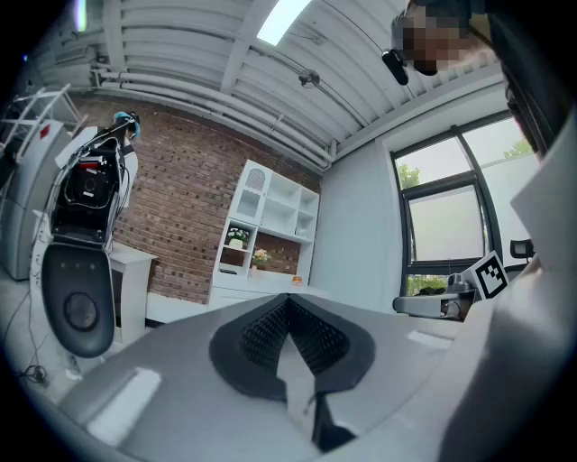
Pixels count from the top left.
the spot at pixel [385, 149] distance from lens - 1.4 m.
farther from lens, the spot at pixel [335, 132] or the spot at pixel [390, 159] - The spot at pixel [335, 132].
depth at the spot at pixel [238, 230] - 1.2 m.
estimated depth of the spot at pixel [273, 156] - 1.9 m.
